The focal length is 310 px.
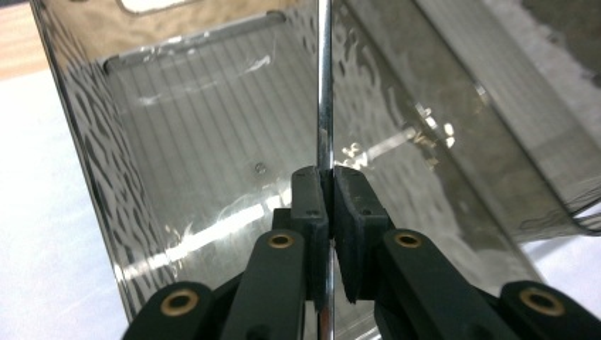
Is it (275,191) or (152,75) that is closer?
(275,191)

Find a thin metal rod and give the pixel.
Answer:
(325, 91)

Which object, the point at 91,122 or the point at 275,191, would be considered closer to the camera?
the point at 91,122

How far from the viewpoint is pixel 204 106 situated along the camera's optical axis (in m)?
0.224

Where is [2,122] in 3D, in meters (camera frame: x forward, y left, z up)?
(0.205, 0.200, 0.032)

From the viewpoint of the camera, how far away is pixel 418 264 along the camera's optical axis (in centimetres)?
6.1

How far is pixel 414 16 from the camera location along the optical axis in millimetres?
184

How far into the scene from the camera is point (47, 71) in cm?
22.2

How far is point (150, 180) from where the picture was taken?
0.201 meters

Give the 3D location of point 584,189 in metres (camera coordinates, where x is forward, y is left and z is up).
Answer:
(0.237, -0.221, -0.015)

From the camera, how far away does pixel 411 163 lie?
228 millimetres

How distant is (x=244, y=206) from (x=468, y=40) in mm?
249

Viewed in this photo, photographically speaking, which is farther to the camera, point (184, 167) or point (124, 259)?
point (184, 167)

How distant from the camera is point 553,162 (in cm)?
24.2

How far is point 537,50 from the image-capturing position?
0.875 ft

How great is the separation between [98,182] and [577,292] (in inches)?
11.71

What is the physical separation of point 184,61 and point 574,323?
254 millimetres

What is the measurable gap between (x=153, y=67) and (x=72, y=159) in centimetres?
8.6
